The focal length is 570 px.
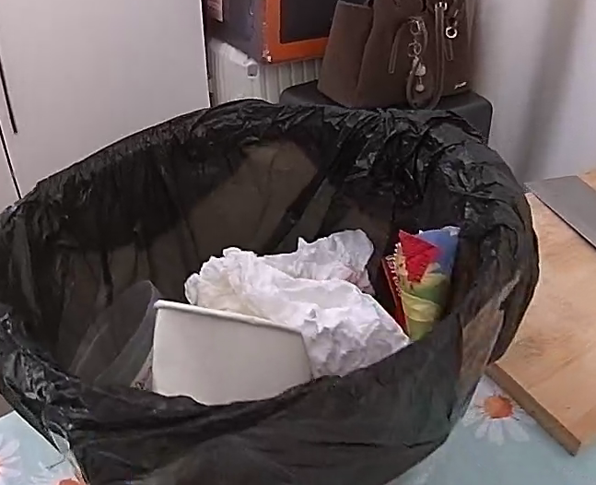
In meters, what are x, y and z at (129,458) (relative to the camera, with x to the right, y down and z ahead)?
(-0.059, 0.070, 0.176)

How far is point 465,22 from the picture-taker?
1.054 metres

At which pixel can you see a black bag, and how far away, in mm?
[284, 435], 167 mm

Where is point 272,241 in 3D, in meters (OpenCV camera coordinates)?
(-0.018, -0.001, 0.394)

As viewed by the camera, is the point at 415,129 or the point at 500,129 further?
the point at 500,129

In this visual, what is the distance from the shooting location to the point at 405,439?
20.0 cm

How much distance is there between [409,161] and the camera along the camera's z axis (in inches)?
12.34

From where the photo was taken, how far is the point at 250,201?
0.383 meters

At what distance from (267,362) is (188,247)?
6.35 inches

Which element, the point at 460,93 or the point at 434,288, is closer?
the point at 434,288

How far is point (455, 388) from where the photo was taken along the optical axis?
21.5 centimetres

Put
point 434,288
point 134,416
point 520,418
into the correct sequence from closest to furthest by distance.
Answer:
1. point 134,416
2. point 434,288
3. point 520,418

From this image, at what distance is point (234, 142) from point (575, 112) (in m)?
0.844

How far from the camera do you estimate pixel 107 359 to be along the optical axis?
341mm

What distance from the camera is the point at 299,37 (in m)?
1.091

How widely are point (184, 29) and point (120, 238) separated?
3.342 feet

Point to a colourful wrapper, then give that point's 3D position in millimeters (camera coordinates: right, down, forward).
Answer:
(422,278), at (58, 17, 260)

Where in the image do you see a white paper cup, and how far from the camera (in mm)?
(228, 361), 243 mm

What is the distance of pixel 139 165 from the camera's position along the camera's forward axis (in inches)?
13.37

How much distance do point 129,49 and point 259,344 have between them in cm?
111.4
